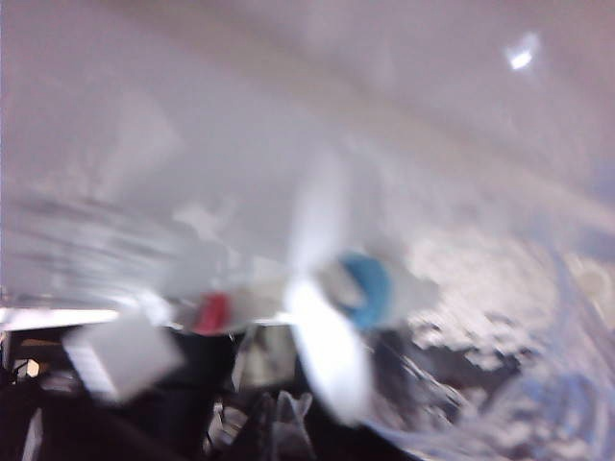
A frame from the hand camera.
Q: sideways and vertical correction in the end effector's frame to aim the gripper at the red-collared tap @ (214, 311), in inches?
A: Move the gripper 1.6 in left and 2.5 in down.
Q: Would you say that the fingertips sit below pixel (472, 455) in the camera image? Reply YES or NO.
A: NO.
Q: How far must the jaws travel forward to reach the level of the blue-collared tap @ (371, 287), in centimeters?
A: 4.6 cm ahead.
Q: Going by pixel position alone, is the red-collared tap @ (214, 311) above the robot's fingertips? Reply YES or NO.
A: YES.
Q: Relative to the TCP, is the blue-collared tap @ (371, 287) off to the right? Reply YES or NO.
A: YES
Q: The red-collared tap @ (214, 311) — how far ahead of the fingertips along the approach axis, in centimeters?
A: That'd be 9.7 cm.
